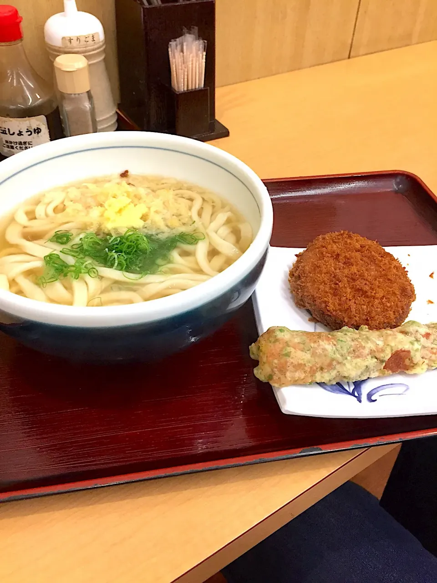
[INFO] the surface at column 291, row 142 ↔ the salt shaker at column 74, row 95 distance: 230 mm.
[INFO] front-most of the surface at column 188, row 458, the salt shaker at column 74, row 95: The surface at column 188, row 458.
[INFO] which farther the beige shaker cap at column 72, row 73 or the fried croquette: The beige shaker cap.
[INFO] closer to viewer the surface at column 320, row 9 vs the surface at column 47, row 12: The surface at column 47, row 12.
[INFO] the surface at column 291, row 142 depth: 779 mm.
